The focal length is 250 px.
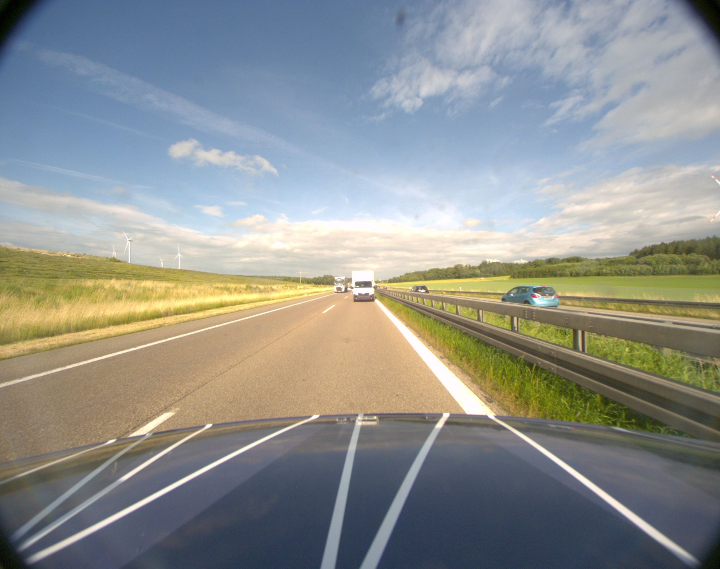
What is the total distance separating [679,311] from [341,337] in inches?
688

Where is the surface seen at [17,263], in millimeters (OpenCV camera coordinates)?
(-49321, -3438, 36246)

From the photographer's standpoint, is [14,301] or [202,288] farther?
[202,288]

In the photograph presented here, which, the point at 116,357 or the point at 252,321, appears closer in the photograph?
the point at 116,357

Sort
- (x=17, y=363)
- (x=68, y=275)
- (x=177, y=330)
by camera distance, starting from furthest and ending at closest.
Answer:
(x=68, y=275) → (x=177, y=330) → (x=17, y=363)

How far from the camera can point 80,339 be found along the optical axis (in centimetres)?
969

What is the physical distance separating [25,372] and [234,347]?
4.24m

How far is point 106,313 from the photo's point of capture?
1277cm

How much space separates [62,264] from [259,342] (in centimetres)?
6087

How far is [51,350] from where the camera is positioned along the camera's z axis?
25.4 feet

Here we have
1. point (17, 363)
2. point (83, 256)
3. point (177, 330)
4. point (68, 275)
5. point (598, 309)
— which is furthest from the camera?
point (83, 256)

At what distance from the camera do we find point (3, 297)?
60.6ft

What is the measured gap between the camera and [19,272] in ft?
99.8

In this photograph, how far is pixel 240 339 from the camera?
8.50 meters

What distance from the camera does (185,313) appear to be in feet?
57.3

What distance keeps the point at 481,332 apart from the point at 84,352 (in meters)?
10.9

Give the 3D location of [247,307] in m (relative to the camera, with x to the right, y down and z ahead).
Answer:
(-9.85, 1.76, 21.92)

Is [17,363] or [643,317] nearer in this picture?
[17,363]

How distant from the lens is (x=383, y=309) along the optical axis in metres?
17.0

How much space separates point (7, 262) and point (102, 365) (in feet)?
167

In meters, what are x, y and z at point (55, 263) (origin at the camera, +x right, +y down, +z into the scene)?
(-52.97, -4.17, 43.76)

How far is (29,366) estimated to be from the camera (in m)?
6.20

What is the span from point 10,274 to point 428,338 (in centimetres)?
4723
